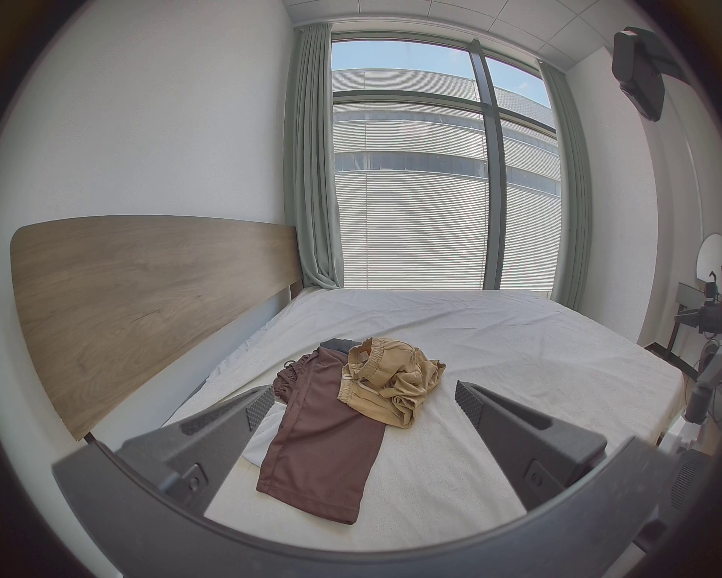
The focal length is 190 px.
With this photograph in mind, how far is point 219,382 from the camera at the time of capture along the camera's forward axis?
1.518 ft

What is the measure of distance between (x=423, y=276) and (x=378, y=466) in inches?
56.96

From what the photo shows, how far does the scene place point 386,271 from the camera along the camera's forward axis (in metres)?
1.563

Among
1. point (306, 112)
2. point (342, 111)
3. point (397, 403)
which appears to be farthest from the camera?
point (342, 111)

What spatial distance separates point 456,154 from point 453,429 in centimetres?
182.5

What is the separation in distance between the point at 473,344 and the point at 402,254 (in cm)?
99.1

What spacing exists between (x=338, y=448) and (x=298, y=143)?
164.0 cm

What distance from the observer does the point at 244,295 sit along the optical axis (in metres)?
0.756

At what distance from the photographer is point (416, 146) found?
51.51 inches

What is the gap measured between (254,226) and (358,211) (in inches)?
32.61

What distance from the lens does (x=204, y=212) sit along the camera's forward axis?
1.814ft

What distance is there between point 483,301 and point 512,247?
70.5 cm

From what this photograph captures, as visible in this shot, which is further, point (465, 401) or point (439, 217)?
point (439, 217)

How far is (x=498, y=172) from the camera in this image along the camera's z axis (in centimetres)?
124.3

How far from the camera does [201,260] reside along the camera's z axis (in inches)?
20.58

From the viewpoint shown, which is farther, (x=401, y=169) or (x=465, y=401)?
(x=401, y=169)

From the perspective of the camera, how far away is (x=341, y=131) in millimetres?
1287

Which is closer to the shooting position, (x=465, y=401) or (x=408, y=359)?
(x=465, y=401)

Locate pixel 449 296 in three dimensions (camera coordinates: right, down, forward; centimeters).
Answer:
(62.7, 5.2, 128.6)

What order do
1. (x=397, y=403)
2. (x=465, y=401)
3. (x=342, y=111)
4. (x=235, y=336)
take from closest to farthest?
(x=465, y=401) < (x=397, y=403) < (x=235, y=336) < (x=342, y=111)

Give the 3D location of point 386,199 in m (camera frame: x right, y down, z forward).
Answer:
(0.209, -0.695, 1.418)

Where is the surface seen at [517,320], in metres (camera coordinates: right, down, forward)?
(0.838, 0.163, 0.849)

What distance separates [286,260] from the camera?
3.980ft
